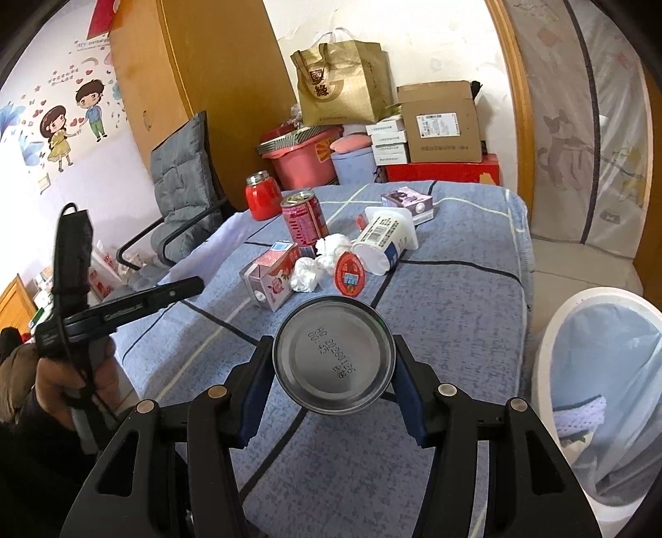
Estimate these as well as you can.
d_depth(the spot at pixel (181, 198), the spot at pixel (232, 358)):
46.4 cm
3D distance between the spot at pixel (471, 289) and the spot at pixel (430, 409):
18.7 cm
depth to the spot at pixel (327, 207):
49.3 cm
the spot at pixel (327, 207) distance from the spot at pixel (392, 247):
26.4 cm
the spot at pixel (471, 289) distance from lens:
22.0 cm
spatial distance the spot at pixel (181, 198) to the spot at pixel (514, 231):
87.4 cm
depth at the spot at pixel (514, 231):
29.1 cm
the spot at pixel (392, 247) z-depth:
26.3 cm
